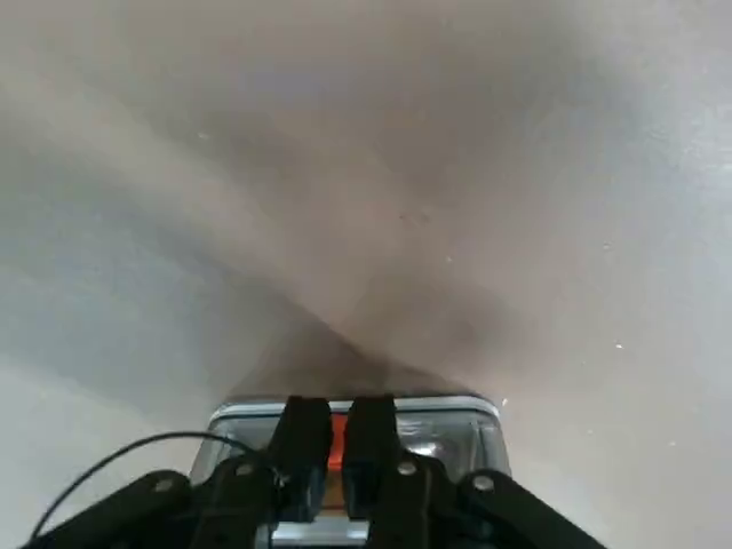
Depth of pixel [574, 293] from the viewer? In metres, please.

~0.15 m

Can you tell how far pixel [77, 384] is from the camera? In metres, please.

~0.20 m

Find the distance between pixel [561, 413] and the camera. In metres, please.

~0.19 m

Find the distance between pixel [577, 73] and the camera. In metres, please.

~0.11 m

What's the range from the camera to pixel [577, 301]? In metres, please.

~0.15 m

